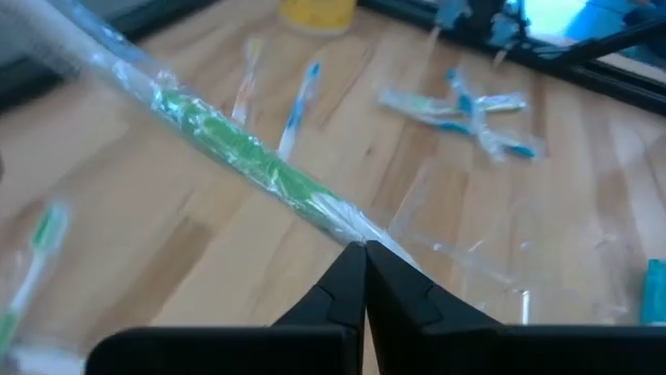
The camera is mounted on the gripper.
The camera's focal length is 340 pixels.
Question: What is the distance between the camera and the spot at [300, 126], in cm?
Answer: About 35.0 centimeters.

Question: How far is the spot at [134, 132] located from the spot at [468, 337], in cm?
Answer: About 34.0 centimeters.

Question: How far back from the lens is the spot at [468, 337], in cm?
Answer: About 4.2 centimeters.

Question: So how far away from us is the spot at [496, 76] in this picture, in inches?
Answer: About 19.5 inches.

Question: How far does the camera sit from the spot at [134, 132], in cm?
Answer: About 30.9 centimeters.

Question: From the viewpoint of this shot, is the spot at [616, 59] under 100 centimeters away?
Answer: Yes.

